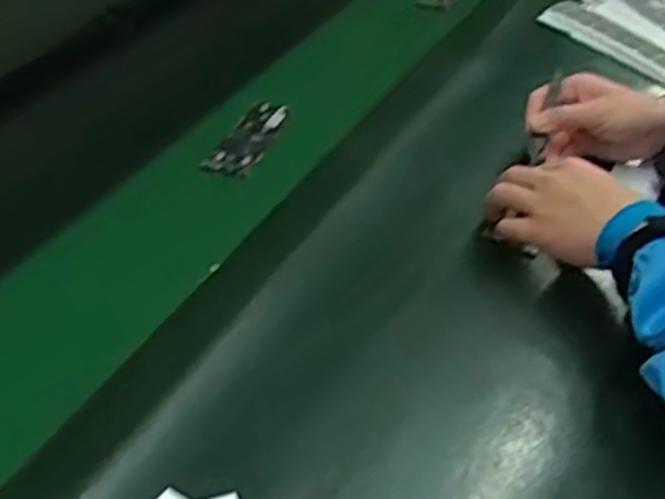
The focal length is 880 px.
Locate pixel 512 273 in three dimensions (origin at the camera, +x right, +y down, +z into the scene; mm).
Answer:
(139, 18, 681)

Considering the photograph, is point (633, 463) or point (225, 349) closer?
point (633, 463)

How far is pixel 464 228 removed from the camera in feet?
2.29

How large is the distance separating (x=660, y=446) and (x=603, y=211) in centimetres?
16.5

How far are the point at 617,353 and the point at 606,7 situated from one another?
1.630 feet

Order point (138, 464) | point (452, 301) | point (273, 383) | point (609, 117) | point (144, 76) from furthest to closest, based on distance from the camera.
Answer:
point (144, 76), point (609, 117), point (452, 301), point (273, 383), point (138, 464)

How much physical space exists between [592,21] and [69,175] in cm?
58.0

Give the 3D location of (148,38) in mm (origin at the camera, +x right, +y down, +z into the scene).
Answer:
(-203, -233, 968)

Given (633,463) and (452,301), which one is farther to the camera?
(452,301)

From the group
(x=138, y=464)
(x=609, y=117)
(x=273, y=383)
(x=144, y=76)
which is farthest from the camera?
(x=144, y=76)

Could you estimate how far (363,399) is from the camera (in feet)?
1.84

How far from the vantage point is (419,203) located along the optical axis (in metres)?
0.72

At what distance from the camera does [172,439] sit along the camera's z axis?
517 mm

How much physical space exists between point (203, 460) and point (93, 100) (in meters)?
0.49

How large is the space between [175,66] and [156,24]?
5.0cm

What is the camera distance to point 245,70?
1018 mm

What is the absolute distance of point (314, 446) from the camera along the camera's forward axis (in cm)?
53.2

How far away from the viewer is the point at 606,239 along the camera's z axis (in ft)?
1.96

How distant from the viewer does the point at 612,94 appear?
2.324ft

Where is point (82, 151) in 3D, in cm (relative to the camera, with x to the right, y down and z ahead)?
(-25.5, -10.0, 89.5)

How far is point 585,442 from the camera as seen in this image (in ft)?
1.75

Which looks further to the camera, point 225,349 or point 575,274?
point 575,274

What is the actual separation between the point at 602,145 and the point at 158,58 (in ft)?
1.62
